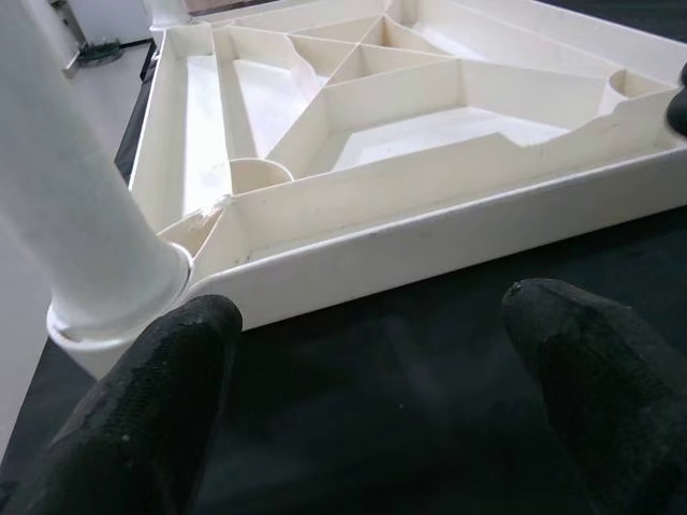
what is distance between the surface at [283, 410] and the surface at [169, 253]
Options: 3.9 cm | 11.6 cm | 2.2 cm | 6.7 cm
6.7 cm

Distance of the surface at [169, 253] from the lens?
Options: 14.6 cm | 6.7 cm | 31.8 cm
14.6 cm

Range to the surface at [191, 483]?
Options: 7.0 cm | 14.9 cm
7.0 cm

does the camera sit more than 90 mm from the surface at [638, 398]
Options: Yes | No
No

